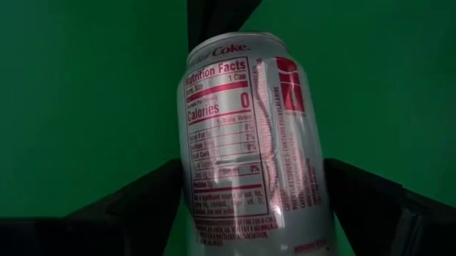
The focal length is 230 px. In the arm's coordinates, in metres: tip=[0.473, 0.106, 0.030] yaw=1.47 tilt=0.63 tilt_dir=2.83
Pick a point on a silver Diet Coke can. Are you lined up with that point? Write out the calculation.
Silver Diet Coke can: at (254, 142)
Where the gripper would land if it went straight down: (250, 170)
Error right in the image ≈ -0.006 m
Error up in the image ≈ 0.007 m
Image right, in the arm's axes = (cos(yaw), sin(yaw)) = (cos(1.47), sin(1.47)) = (0.101, 0.995)
Image up, in the arm's axes = (-sin(yaw), cos(yaw)) = (-0.995, 0.101)
Move = error right · image right + error up · image up = -0.006 · (0.101, 0.995) + 0.007 · (-0.995, 0.101) = (-0.008, -0.005) m
New position = tip + move = (0.473, 0.106) + (-0.008, -0.005) = (0.465, 0.101) m
Distance to move = √((-0.008)² + (-0.005)²) = 0.009 m
Lined up (within 0.02 m)? 0.009 < 0.02, so yes
